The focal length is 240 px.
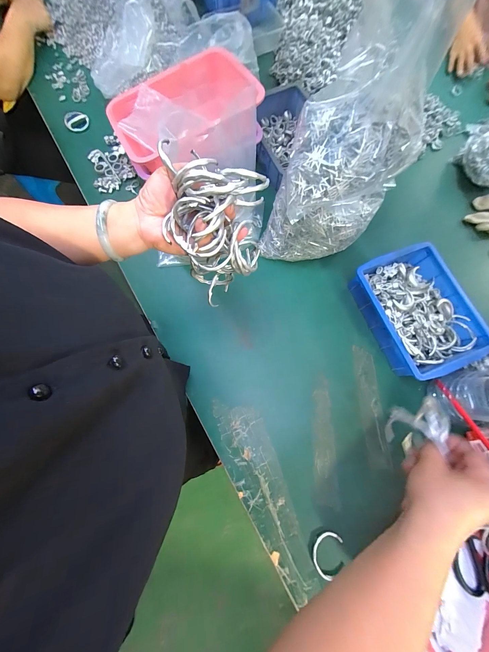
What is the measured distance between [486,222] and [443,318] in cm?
31.2

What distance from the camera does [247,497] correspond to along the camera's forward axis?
0.442 m

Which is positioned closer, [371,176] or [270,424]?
[371,176]

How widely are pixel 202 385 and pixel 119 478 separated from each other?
0.323 meters

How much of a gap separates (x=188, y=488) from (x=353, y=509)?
0.883 meters

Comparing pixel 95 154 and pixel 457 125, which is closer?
pixel 95 154

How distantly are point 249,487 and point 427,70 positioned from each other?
673 mm

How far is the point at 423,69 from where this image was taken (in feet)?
0.969

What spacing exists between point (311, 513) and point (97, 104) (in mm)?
1079

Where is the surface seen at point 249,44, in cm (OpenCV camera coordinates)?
(1.1, -69.5, 58.6)

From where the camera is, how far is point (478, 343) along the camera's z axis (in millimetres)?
471

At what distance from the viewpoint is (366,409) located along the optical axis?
1.607 feet

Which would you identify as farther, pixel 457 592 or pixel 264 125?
pixel 264 125

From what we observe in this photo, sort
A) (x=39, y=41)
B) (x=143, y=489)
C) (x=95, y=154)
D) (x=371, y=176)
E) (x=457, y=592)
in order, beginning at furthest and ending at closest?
(x=39, y=41), (x=95, y=154), (x=457, y=592), (x=371, y=176), (x=143, y=489)

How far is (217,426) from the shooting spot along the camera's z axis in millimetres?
472

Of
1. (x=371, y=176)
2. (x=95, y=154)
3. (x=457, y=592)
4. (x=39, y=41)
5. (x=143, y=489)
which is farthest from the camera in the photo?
(x=39, y=41)

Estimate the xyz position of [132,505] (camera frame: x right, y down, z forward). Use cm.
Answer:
(-7.5, 11.8, 16.0)

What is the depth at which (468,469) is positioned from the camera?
256mm

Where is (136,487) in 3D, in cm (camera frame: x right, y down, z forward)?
(-7.5, 11.2, 16.8)

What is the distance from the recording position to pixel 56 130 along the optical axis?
0.629 m

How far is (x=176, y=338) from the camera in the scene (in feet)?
1.686

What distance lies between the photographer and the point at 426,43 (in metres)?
0.262

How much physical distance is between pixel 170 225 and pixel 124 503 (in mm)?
245
